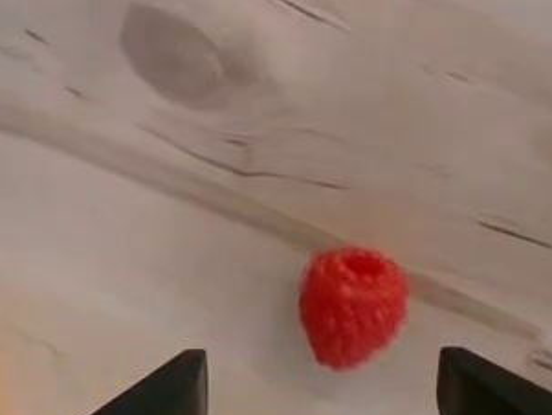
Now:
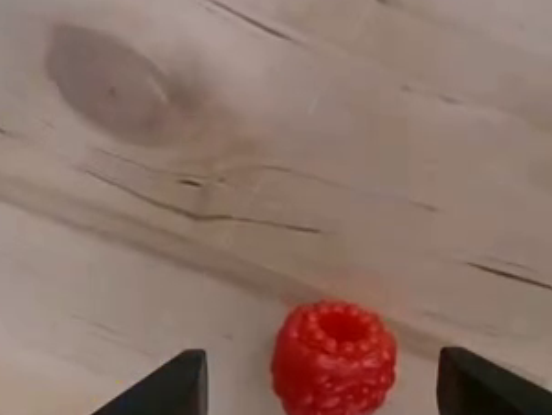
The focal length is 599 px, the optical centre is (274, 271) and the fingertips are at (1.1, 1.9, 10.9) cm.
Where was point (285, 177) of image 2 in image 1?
[318, 140]
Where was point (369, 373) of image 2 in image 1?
[384, 304]
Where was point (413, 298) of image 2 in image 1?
[423, 249]
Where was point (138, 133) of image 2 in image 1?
[195, 98]
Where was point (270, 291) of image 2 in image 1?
[299, 239]
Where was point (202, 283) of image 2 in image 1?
[240, 231]
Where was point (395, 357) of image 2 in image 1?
[407, 297]
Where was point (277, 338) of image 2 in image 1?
[306, 278]
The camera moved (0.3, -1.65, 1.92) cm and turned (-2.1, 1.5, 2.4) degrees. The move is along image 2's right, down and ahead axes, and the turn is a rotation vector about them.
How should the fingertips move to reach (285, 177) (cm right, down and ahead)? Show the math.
Same point in image 1: (318, 140)
Lens distortion: small
Corrected for the turn = (318, 140) rotated by (2.1, -1.5, -2.4) degrees = (297, 116)
Shift in y = 116 - 177 = -61 px
Pixels from centre = 116 - 271 = -155 px
Depth = (focal length * move down - pixels from centre * move ahead) / shift = (599 * (-1.65) - (-155) * 1.92) / (-61) = (-988.35 - (-297.6)) / (-61) = -690.75 / (-61) = 11.3 cm
Right of the camera = (x - centre x) * depth / focal length = (285 - 274) * 11.3 / 599 = 0.2 cm
Down from the camera = (y - centre y) * depth / focal length = (177 - 271) * 11.3 / 599 = -1.8 cm
From the fingertips = (right, down, depth) - fingertips = (0.2, -1.8, 11.3) - (1.1, 1.9, 10.9) = (-0.9, -3.7, 0.4) cm
Between the fingers? no
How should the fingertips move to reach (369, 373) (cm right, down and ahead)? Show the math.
Same point in image 1: (384, 304)
Lens distortion: small
Corrected for the turn = (384, 304) rotated by (2.1, -1.5, -2.4) degrees = (369, 278)
Shift in y = 278 - 373 = -95 px
Pixels from centre = 278 - 271 = 7 px
Depth = (focal length * move down - pixels from centre * move ahead) / shift = (599 * (-1.65) - 7 * 1.92) / (-95) = (-988.35 - 13.44) / (-95) = -1001.79 / (-95) = 10.5 cm
Right of the camera = (x - centre x) * depth / focal length = (369 - 274) * 10.5 / 599 = 1.7 cm
Down from the camera = (y - centre y) * depth / focal length = (373 - 271) * 10.5 / 599 = 1.8 cm
From the fingertips = (right, down, depth) - fingertips = (1.7, 1.8, 10.5) - (1.1, 1.9, 10.9) = (0.6, -0.1, -0.4) cm
Between the fingers? yes
